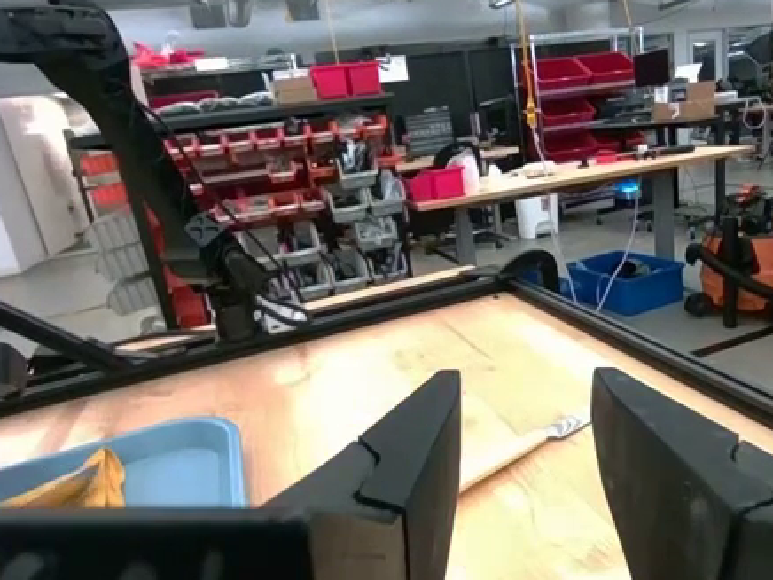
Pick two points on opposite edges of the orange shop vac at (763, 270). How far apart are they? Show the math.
Real size ≈ 55.4 cm
Opposite edges: (761, 188), (765, 316)
Size in pixels = √((765 − 761)² + (316 − 188)²) = 128 px
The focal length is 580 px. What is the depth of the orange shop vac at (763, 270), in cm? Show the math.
Depth = focal length × real size / size in pixels = 580 × 55.4 / 128 = 251.0 cm
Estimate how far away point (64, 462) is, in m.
0.482
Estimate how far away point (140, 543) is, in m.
0.035
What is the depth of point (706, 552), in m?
0.065
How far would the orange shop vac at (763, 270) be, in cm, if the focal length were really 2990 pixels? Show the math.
Depth = focal length × real size / size in pixels = 2990 × 55.4 / 128 = 1294.1 cm
